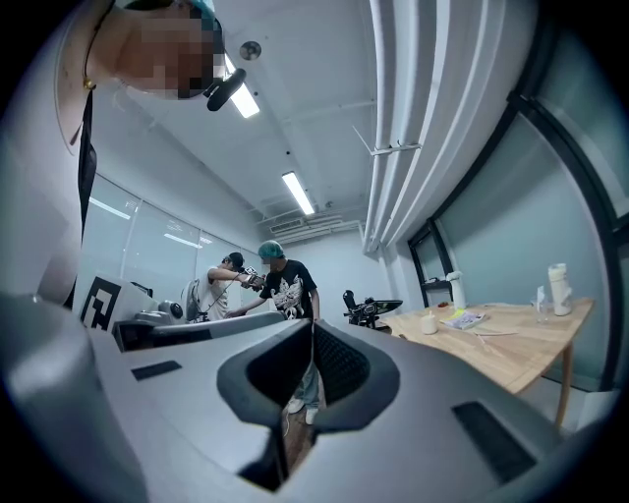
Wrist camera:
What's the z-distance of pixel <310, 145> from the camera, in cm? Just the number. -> 208.2
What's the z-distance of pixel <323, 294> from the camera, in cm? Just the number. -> 365.5
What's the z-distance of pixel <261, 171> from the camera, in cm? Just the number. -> 251.9
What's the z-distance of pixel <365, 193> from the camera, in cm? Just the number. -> 332.4
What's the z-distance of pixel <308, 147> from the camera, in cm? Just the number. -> 210.8
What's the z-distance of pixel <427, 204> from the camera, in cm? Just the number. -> 135.3
